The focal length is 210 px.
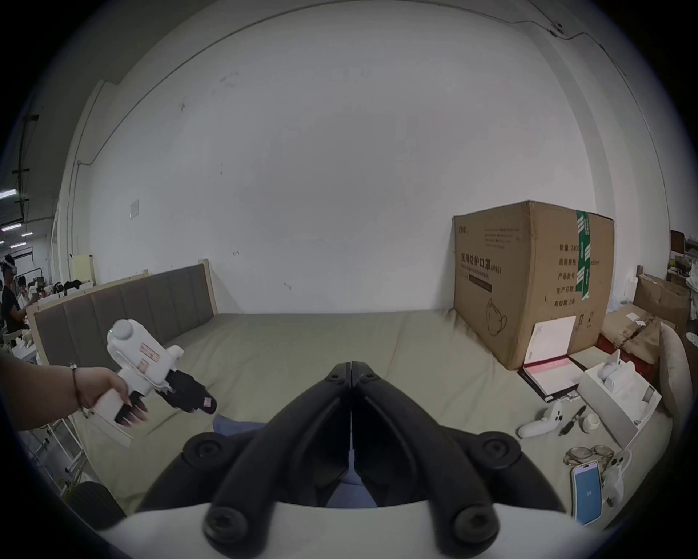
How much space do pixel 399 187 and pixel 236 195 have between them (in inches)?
37.93

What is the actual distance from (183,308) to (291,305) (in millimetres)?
670

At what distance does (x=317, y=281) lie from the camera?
1.128 metres

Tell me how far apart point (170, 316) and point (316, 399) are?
123.2 cm

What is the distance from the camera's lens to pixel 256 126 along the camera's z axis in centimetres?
98.3

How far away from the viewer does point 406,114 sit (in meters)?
0.877

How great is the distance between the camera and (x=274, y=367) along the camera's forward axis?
0.628 meters

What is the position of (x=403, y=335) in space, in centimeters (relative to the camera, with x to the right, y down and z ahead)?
(22.2, 22.6, 80.3)

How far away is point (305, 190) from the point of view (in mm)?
1038

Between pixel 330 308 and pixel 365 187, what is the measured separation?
682mm

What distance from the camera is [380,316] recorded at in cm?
103.4

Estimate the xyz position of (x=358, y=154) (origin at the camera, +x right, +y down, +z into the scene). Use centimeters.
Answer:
(5.3, -66.3, 96.5)

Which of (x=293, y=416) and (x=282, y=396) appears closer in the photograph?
(x=293, y=416)

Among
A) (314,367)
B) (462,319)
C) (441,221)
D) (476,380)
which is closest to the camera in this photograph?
(476,380)

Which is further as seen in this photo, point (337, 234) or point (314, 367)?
point (337, 234)

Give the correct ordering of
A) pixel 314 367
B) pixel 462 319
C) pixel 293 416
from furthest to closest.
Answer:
1. pixel 462 319
2. pixel 314 367
3. pixel 293 416

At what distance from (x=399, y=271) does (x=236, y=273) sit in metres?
0.988

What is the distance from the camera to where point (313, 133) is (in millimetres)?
963

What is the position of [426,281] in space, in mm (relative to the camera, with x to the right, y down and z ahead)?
(414, 11, 1057)

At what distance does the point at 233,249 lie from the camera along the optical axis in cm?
115.6

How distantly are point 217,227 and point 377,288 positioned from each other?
3.532 feet

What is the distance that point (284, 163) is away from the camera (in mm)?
1017
